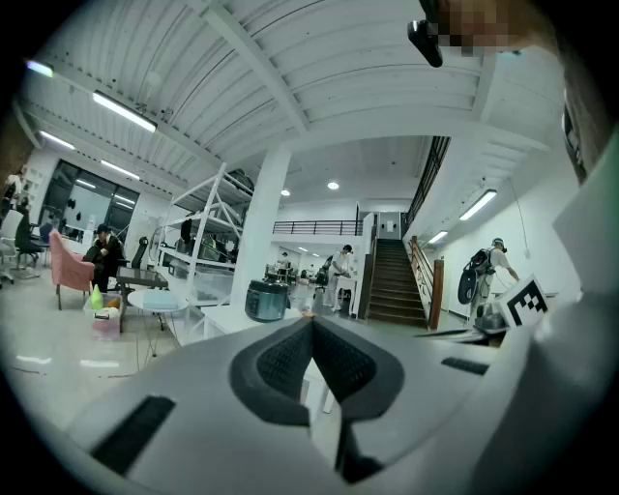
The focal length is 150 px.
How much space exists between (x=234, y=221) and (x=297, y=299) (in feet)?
9.03

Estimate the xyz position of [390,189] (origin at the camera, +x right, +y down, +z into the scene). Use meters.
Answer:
(3.805, -2.723, 6.155)

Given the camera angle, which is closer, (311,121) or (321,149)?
(311,121)

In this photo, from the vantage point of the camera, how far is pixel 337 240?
7159 millimetres

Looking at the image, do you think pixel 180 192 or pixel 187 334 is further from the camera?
pixel 180 192

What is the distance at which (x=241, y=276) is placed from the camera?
139.0 centimetres

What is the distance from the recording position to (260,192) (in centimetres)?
154.9

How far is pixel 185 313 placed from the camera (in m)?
1.01

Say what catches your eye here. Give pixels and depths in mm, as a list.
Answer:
- staircase (393, 281): 3568 mm

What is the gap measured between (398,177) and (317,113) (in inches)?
244.91

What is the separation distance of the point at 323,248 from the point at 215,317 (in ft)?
23.40

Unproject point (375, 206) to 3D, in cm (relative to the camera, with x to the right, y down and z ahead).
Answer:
(345.0, -209.7, 714.3)

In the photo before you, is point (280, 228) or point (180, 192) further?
point (280, 228)

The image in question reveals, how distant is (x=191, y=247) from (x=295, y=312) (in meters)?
1.30

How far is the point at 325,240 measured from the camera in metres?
7.35

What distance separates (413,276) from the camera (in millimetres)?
3591

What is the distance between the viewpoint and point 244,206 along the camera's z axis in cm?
194.0

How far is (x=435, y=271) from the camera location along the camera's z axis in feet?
7.25
